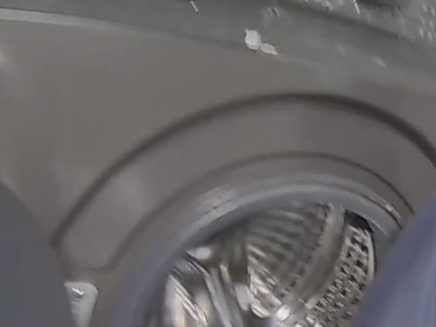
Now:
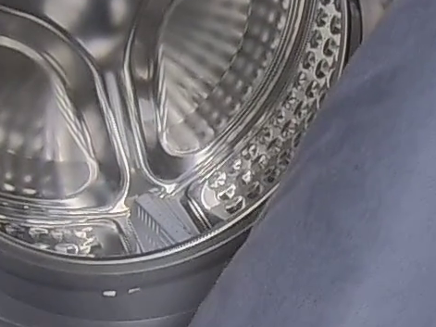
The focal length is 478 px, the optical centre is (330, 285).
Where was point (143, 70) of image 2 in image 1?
[235, 260]
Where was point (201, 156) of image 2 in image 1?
[281, 313]
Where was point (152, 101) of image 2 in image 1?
[243, 282]
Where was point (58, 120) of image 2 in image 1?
[177, 300]
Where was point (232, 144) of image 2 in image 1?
[302, 306]
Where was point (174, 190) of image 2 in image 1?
out of view
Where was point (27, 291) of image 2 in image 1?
out of view
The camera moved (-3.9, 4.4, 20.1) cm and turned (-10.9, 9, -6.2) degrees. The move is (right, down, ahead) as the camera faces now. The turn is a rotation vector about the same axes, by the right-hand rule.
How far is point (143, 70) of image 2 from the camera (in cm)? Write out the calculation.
In image 1: (235, 260)
Lens distortion: too large to triangulate
Depth by eye ≈ 47.7 cm
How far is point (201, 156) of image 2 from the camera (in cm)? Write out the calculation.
In image 1: (281, 313)
Lens distortion: too large to triangulate
Depth by eye ≈ 59.7 cm
